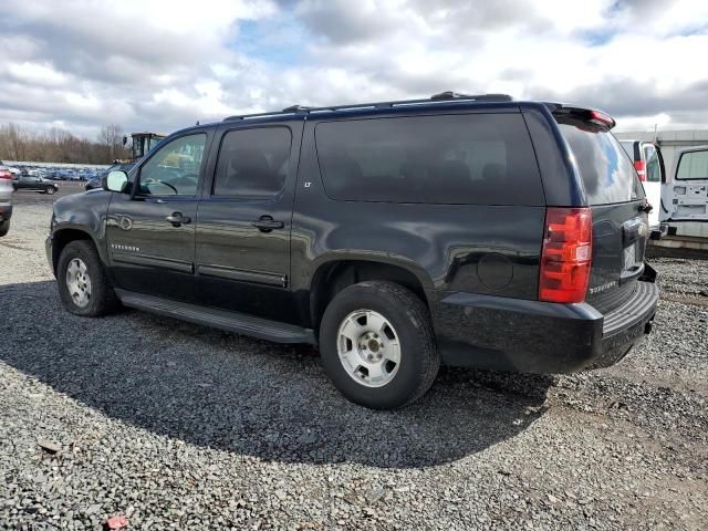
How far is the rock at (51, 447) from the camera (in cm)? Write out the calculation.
Opposite edges: (37, 444), (61, 450)
Actual size ≈ 13.0 cm
Apparent size = sqrt((61 - 37)^2 + (450 - 444)^2) = 25 px
Focal length ≈ 560 px
Depth = focal length * actual size / apparent size = 560 * 13.0 / 25 = 291.2 cm
